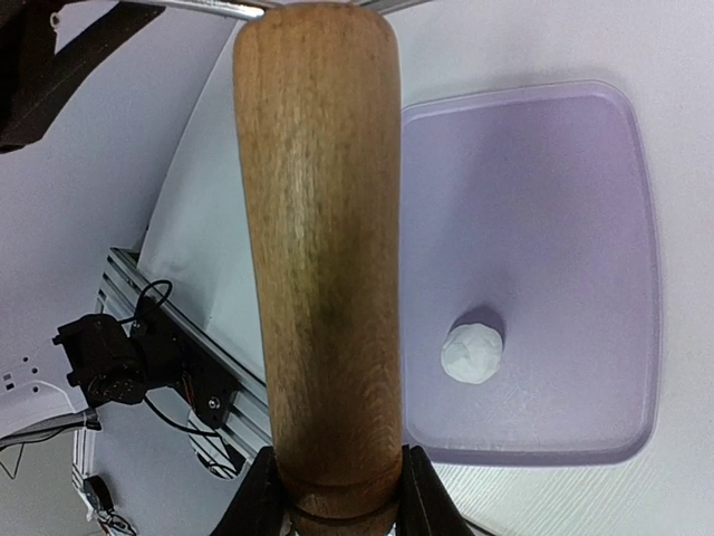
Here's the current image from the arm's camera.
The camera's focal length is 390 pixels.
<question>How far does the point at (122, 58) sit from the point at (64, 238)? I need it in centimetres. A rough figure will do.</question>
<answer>24</answer>
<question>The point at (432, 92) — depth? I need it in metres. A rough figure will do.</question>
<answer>0.32</answer>
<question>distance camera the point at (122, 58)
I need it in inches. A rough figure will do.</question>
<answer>14</answer>
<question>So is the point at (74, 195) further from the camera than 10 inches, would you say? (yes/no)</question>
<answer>Yes</answer>
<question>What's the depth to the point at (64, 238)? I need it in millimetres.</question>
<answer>412</answer>
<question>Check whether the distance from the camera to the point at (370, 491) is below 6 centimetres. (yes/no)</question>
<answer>No</answer>
